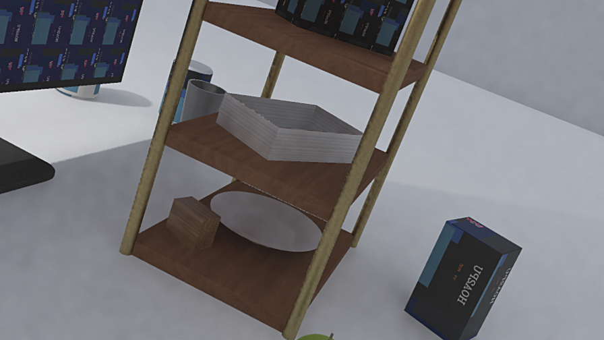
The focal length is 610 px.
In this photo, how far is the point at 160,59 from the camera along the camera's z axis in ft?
5.08

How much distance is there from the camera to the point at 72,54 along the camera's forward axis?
80.6cm

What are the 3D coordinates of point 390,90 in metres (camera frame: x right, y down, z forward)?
(0.077, -0.069, 0.530)

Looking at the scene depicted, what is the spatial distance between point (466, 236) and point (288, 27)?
0.31 meters

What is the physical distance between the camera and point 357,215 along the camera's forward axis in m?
1.01

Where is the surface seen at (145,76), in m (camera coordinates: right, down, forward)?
(-0.343, -0.205, 1.346)

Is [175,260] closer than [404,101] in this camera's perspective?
Yes

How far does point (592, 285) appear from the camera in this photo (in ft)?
3.63

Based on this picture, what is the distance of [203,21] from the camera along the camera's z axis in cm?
241.1

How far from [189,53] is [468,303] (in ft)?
1.37

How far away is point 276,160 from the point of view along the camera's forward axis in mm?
639

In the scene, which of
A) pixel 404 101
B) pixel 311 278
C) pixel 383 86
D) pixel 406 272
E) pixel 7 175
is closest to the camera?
pixel 383 86

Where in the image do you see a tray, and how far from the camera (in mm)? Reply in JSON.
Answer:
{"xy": [288, 139], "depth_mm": 637}

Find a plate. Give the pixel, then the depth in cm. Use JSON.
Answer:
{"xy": [266, 221], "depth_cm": 80.6}

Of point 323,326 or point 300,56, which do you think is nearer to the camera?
point 300,56

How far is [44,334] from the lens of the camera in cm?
49.7

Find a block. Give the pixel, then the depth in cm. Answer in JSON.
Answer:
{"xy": [192, 223], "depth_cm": 67.1}

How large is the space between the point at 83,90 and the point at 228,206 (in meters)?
0.42

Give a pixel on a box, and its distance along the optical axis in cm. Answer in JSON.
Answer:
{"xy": [462, 279], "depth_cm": 70.6}

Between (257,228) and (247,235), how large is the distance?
0.140 ft

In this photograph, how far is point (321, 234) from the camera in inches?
31.46
